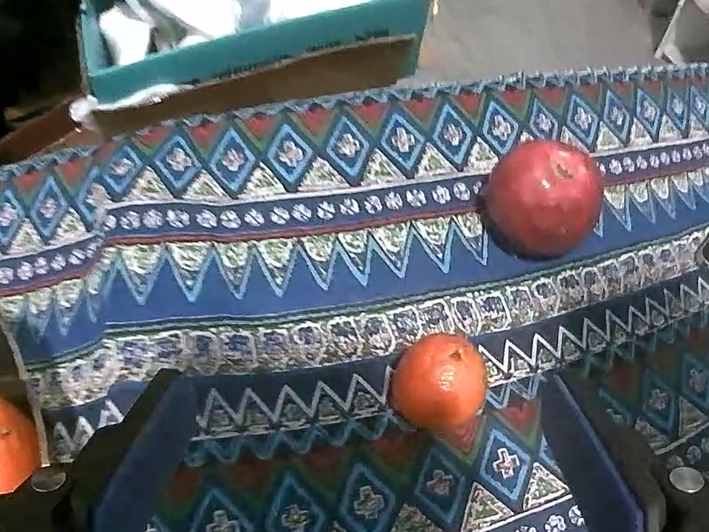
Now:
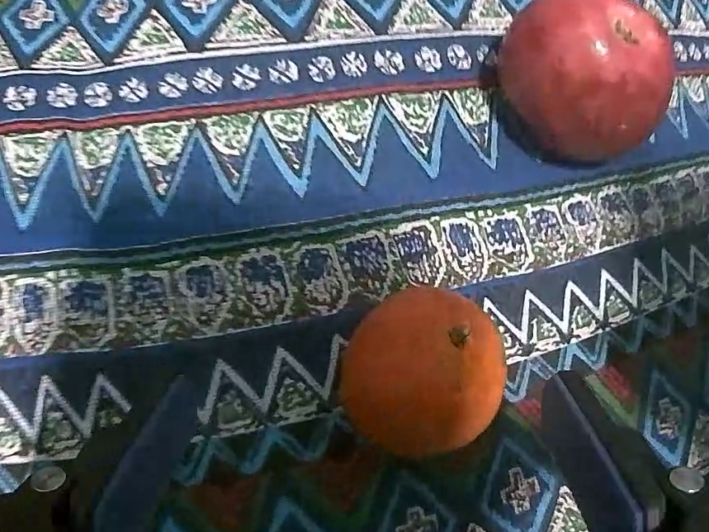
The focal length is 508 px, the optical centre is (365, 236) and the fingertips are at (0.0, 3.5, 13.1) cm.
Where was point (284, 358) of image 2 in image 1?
[357, 380]
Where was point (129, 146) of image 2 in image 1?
[255, 254]
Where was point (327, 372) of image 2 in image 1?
[383, 388]
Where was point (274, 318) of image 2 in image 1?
[351, 357]
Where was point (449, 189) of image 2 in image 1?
[456, 279]
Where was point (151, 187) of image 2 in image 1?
[272, 280]
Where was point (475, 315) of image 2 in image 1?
[467, 347]
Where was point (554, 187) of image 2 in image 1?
[525, 274]
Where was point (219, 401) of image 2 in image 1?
[319, 404]
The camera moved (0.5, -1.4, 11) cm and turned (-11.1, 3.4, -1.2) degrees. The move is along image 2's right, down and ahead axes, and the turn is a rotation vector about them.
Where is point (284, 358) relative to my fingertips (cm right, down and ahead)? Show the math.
Same point in image 1: (357, 380)
Lens distortion: small
Corrected for the turn = (357, 380) rotated by (11.1, -3.4, 1.2) degrees = (326, 278)
Disparity in y = 278 − 358 = -80 px
Pixels from centre = 278 − 236 = 42 px
Depth = (focal length × move down − pixels from centre × move ahead) ÷ disparity = (508 × (-1.4) − 42 × 11) ÷ (-80) = (-711.2 − 462) ÷ (-80) = -1173.2 ÷ (-80) = 14.7 cm
Right of the camera = (x − centre x) × depth ÷ focal length = (284 − 365) × 14.7 ÷ 508 = -2.3 cm
Down from the camera = (y − centre y) × depth ÷ focal length = (358 − 236) × 14.7 ÷ 508 = 3.5 cm
From the fingertips = (right, down, depth) − fingertips = (-2.3, 3.5, 14.7) − (0.0, 3.5, 13.1) = (-2.3, 0.0, 1.6) cm
Between the fingers? maybe
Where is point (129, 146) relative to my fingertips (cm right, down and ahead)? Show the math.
Same point in image 1: (255, 254)
Lens distortion: too large to triangulate
Estimated depth ≈ 15.9 cm
Right of the camera ≈ -8.1 cm
Down from the camera ≈ -3.1 cm
From the fingertips = (right, down, depth) − fingertips = (-8.1, -3.1, 15.9) − (0.0, 3.5, 13.1) = (-8.1, -6.6, 2.8) cm
Between the fingers? no
